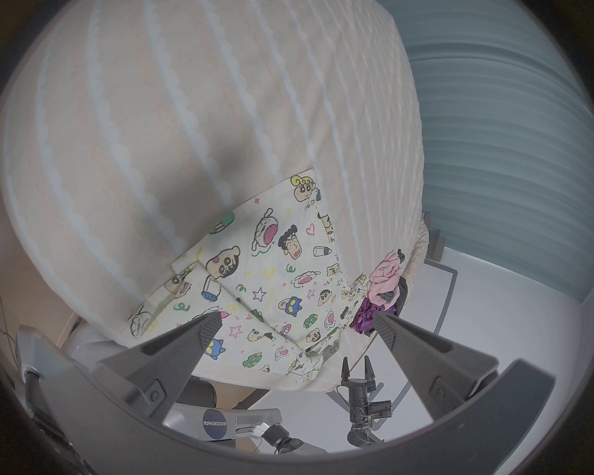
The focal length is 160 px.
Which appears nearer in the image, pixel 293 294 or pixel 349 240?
pixel 293 294

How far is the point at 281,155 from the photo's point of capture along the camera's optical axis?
0.211 meters

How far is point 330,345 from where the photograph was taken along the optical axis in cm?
52.7

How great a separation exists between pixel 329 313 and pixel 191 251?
405mm

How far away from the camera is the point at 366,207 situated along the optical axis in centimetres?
41.1

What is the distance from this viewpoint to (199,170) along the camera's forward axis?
152mm

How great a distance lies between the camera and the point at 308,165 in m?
0.248

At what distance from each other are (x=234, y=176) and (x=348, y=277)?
1.321 ft

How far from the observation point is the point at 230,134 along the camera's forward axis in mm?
161

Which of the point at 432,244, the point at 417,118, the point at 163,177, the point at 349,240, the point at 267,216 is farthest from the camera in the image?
the point at 432,244

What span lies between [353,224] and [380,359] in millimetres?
1171

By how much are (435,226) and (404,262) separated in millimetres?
894

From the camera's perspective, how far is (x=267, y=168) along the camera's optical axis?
0.669ft

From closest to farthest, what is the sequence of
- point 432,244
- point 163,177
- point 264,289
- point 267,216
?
point 163,177 → point 267,216 → point 264,289 → point 432,244

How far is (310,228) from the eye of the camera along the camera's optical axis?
289 millimetres

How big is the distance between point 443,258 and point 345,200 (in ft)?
5.554

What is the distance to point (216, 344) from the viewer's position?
197mm

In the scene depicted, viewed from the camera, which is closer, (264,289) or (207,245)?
(207,245)

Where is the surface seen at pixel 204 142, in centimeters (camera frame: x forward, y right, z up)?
(14.6, -10.1, 10.5)

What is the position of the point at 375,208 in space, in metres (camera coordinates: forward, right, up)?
(0.448, 0.236, 0.087)

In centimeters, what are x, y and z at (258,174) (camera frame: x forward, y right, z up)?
(19.9, -5.0, 8.2)

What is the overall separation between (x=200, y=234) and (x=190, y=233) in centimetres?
1.2

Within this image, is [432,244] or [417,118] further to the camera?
[432,244]
